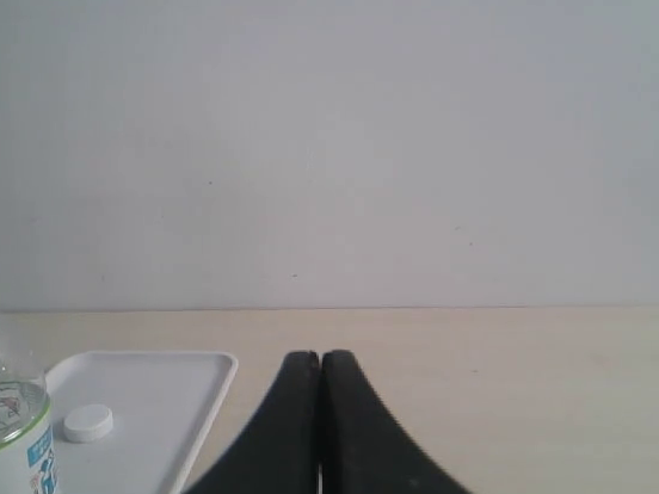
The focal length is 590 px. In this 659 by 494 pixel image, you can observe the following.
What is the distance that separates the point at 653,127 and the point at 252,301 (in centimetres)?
49.7

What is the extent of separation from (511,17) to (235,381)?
0.46 meters

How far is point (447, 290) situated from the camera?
72.8cm

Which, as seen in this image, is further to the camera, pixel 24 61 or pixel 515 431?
pixel 24 61

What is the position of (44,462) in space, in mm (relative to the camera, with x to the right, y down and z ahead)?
(-150, 114, 313)

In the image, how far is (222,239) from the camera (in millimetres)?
719

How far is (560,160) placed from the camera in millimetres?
657

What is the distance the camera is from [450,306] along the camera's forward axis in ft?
2.41

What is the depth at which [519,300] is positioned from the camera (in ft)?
2.39

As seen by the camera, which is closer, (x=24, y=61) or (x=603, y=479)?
(x=603, y=479)

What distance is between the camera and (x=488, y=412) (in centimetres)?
53.0

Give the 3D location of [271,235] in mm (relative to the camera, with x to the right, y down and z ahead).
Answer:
(-70, -14, 713)

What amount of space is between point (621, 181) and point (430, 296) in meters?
0.25

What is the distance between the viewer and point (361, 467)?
73 millimetres

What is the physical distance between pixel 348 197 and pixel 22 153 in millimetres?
390

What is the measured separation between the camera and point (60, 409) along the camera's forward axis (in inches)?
22.01

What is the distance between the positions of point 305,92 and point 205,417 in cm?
35.2

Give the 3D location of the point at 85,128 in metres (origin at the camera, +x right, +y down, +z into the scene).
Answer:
(-0.283, -0.138, 0.675)

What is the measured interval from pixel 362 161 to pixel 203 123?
0.610 feet

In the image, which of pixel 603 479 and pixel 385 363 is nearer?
pixel 603 479

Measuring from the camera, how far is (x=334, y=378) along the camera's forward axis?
9.9cm
